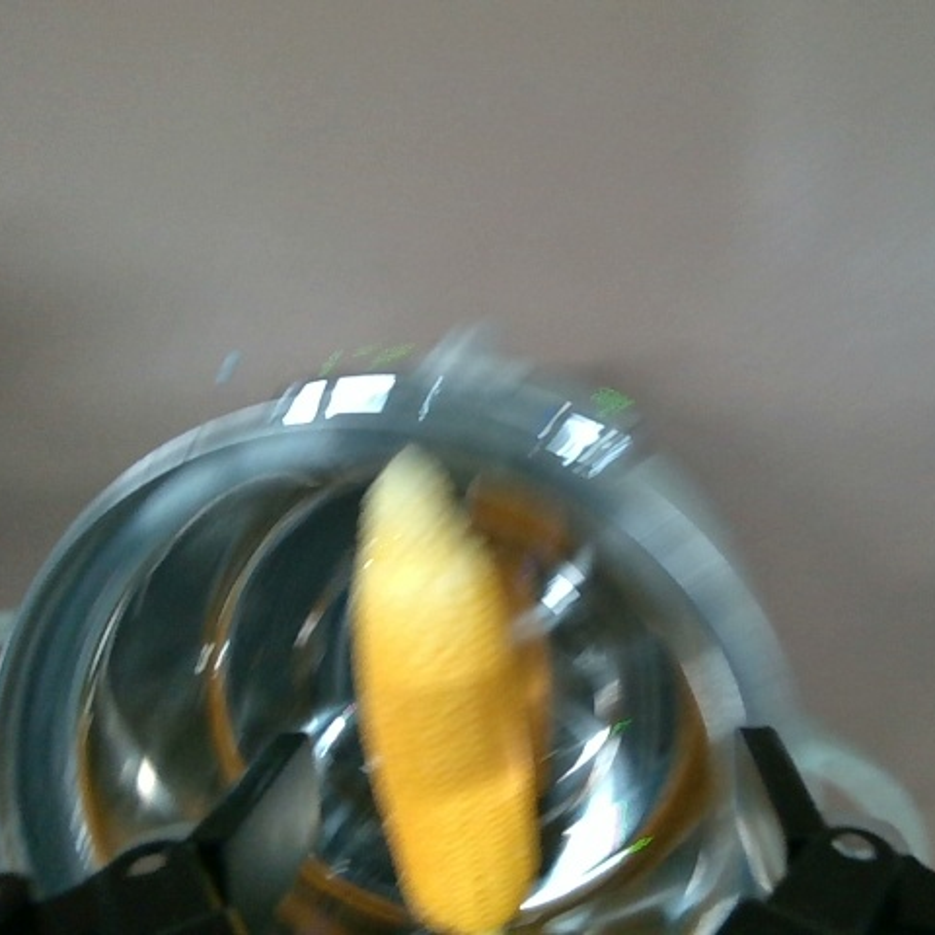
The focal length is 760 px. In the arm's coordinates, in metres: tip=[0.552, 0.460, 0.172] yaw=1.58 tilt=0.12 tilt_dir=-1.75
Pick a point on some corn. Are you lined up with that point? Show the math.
Corn: pixel (443, 706)
Going straight down, the gripper lands at: (568, 641)
Gap right in the picture ≈ -0.027 m
Gap up in the picture ≈ -0.002 m
Picture right, in the arm's axes = (cos(yaw), sin(yaw)) = (cos(1.58), sin(1.58)) = (-0.009, 1.000)
Picture up, in the arm's axes = (-sin(yaw), cos(yaw)) = (-1.000, -0.009)
Move = gap right · picture right + gap up · picture up = -0.027 · (-0.009, 1.000) + (-0.002) · (-1.000, -0.009) = (0.002, -0.027) m
New position = tip + move = (0.552, 0.460) + (0.002, -0.027) = (0.554, 0.433) m
Length of the move = √(0.002² + (-0.027)²) = 0.027 m
Lined up (within 0.02 m)? 0.027 ≥ 0.02, so no
